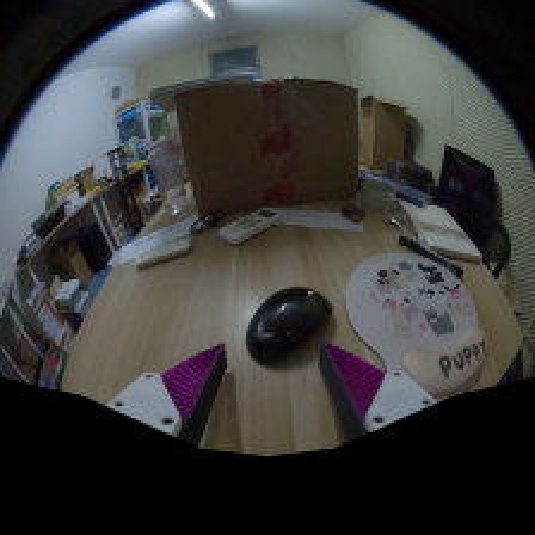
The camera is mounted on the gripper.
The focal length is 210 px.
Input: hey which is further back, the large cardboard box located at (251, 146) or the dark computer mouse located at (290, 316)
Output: The large cardboard box
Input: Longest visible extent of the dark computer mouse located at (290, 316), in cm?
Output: 9.4 centimetres
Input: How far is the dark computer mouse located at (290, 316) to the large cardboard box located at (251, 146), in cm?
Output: 36.1 centimetres
